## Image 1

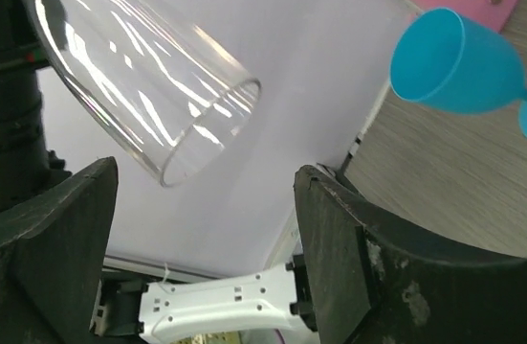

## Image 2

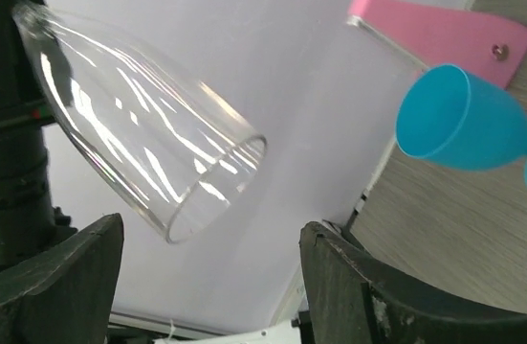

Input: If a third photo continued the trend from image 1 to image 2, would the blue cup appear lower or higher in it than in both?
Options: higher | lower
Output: lower
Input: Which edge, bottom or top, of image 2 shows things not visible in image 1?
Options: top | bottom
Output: top
